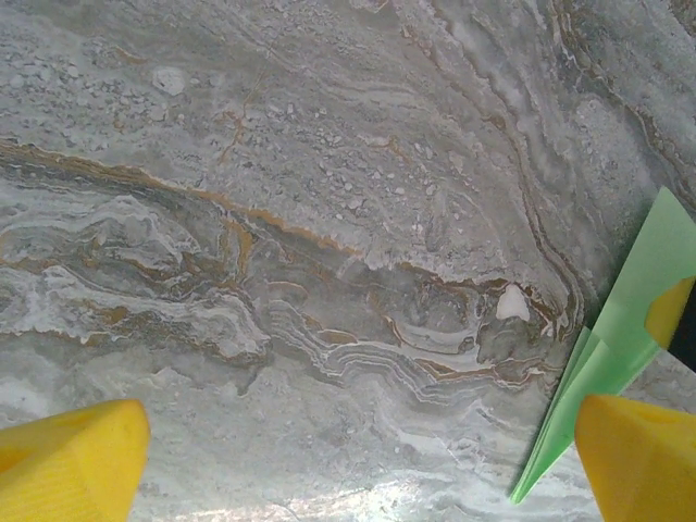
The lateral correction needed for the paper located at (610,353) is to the right.
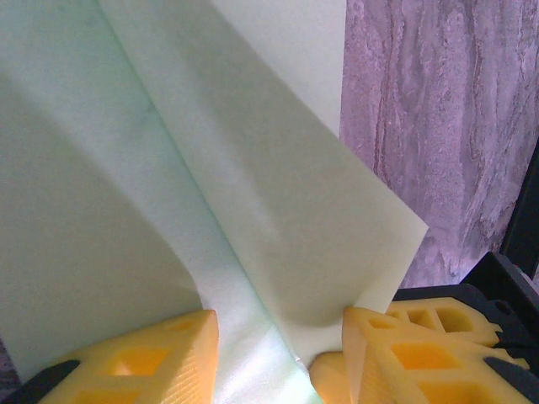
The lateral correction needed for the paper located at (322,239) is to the right.
